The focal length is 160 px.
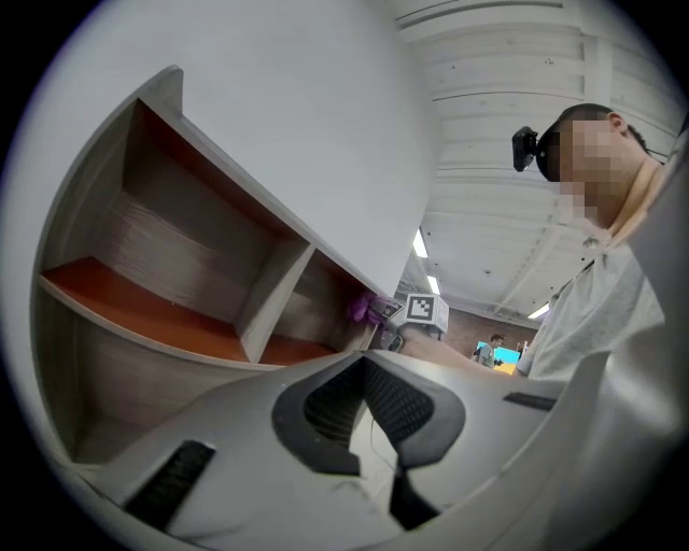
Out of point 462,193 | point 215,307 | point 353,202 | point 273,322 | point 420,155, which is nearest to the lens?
point 273,322

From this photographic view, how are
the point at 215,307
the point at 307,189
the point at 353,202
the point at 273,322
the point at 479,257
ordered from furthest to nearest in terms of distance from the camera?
the point at 479,257, the point at 353,202, the point at 307,189, the point at 215,307, the point at 273,322

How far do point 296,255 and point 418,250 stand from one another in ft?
8.635

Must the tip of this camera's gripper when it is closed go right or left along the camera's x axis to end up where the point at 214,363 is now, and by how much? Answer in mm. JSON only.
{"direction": "left", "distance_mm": 184}

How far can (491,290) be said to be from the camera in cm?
333.9

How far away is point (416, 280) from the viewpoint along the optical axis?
17.588 ft

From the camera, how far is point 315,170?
35.9cm

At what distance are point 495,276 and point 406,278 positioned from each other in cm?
302.7

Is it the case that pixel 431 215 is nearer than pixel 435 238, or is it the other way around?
pixel 431 215

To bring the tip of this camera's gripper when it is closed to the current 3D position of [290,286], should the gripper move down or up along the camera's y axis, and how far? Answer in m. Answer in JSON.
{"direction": "up", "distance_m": 0.033}

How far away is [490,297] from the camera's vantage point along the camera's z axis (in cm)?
372.8

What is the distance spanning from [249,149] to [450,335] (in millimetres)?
6705

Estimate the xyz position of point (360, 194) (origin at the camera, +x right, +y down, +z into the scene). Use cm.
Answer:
(3.1, -25.4, 49.1)

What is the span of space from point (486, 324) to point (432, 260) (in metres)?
3.792

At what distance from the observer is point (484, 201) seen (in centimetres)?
151.2

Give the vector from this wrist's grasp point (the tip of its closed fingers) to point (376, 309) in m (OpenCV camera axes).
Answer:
(0.057, 0.038, 0.289)

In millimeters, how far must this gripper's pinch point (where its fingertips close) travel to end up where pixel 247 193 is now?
207

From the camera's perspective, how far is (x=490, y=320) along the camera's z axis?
15.288 feet

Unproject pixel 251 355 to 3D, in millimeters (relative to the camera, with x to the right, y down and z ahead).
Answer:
(-147, 123, 205)

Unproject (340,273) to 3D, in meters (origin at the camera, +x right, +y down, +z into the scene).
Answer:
(-0.023, 0.002, 0.385)

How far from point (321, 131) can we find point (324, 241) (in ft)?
0.957

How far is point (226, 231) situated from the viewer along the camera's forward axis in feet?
0.815

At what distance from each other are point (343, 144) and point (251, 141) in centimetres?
26.3

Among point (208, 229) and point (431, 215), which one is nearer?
point (208, 229)

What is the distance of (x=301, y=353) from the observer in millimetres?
338

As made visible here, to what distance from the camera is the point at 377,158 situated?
0.513 m

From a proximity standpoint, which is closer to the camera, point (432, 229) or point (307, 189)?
point (307, 189)
